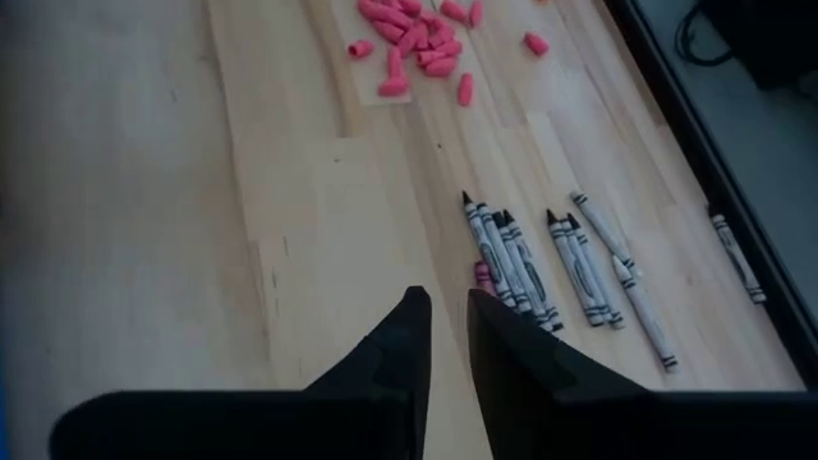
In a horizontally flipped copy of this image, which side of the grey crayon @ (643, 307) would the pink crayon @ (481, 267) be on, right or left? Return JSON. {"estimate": "right"}
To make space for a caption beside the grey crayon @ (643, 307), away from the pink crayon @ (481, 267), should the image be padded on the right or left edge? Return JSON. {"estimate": "right"}
